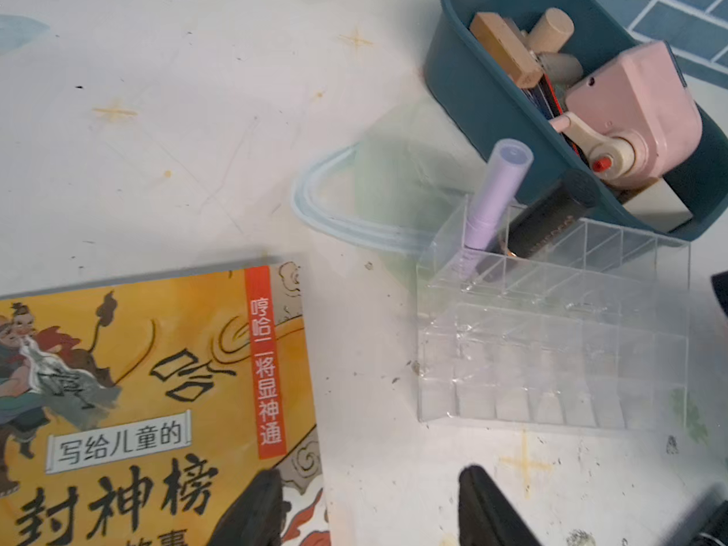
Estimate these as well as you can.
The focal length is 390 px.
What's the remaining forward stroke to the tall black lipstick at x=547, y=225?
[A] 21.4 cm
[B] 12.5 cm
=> [B]
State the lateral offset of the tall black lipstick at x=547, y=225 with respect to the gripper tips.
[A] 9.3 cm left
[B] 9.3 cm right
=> [B]
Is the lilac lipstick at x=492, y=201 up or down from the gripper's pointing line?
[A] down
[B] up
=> [B]
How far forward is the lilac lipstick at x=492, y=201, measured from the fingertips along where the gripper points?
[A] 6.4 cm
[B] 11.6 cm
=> [B]
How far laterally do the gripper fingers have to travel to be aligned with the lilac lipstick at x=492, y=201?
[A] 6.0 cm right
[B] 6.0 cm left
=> [A]
